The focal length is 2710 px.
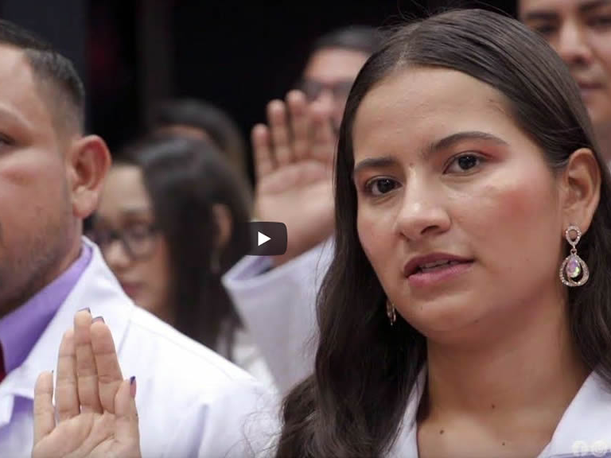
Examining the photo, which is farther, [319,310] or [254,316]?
[254,316]

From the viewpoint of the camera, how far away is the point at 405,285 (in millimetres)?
4101

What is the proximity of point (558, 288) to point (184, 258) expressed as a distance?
287 centimetres

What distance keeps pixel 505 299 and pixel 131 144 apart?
3.87 m

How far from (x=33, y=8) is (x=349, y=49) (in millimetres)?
1908

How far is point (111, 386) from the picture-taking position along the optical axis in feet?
13.6

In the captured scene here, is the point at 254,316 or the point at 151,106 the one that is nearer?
the point at 254,316

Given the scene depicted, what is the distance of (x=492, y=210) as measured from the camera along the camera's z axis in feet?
13.0

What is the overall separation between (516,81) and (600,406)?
521mm

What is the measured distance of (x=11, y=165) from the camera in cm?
503

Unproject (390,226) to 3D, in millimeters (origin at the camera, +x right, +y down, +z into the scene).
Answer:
(129, -4, 4108)

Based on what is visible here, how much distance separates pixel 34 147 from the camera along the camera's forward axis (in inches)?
202

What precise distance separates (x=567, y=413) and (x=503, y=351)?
7.9 inches

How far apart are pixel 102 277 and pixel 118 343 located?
0.97 feet

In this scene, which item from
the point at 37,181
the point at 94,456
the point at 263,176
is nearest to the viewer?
the point at 94,456

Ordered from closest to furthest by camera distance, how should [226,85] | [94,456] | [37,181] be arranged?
[94,456] → [37,181] → [226,85]

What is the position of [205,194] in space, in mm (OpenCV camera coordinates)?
(-268, -93, 7266)

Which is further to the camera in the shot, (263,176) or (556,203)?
(263,176)

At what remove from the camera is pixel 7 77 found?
512 cm

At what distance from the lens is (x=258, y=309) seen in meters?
5.71

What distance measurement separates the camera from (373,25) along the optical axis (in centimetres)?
716

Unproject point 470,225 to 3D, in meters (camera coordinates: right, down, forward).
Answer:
(0.24, -0.01, 3.98)

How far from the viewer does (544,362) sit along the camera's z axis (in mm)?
4151
